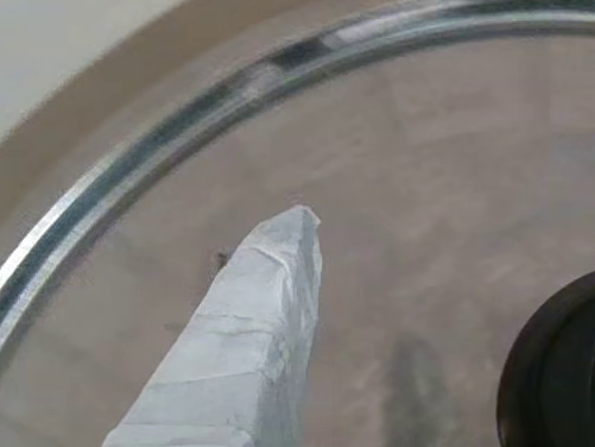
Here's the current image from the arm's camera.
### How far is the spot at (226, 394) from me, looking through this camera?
About 8.8 cm from the camera.

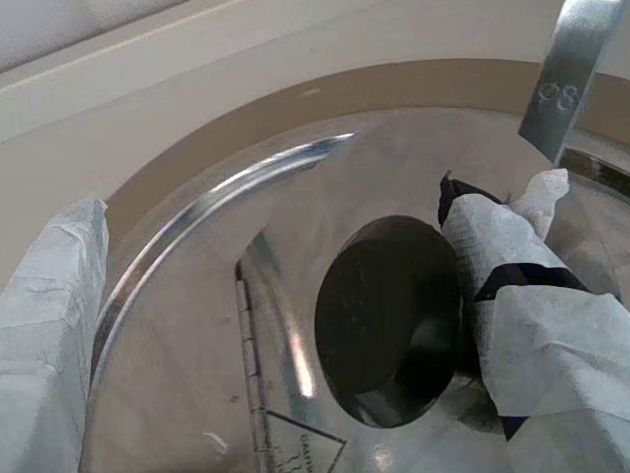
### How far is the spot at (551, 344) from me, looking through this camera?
About 8.4 cm from the camera.

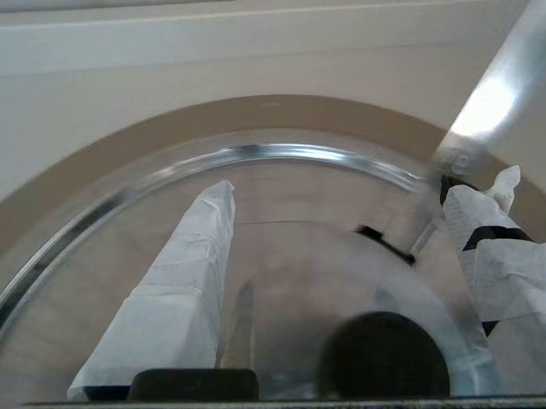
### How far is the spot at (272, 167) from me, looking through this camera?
About 19.8 cm from the camera.

